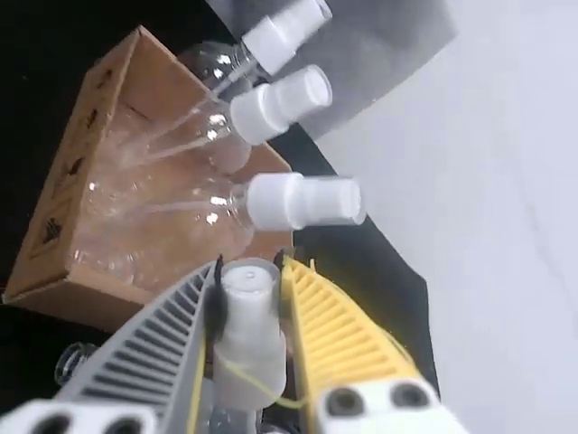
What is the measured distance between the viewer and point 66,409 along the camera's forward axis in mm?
69

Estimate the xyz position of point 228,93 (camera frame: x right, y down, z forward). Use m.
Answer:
(-0.028, -0.064, 0.220)

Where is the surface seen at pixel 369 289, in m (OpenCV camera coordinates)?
(0.119, 0.100, 0.539)

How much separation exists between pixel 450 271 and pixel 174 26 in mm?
678

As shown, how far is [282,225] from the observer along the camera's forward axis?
0.163 meters

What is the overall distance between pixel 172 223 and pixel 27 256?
0.065m

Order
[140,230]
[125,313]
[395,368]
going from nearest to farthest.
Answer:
[395,368]
[125,313]
[140,230]

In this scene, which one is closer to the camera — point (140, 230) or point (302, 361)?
point (302, 361)

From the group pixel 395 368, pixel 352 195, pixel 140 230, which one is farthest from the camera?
pixel 140 230

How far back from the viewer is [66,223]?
0.174 metres

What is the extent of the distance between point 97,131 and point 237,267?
0.113m

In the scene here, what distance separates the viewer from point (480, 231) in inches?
30.45

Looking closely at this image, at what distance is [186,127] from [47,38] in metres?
0.105

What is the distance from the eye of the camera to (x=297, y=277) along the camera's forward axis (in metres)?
0.126

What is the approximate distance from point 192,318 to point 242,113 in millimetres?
109

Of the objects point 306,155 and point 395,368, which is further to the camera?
point 306,155

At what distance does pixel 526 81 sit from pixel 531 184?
0.176 m

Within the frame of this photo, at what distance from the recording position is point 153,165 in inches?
10.85

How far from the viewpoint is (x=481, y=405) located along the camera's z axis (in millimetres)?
732

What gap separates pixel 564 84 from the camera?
0.669 meters

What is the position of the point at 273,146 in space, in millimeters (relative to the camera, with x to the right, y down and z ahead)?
(-7, -72, 437)

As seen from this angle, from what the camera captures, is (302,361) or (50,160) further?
(50,160)

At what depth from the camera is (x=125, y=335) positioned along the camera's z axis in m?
0.091
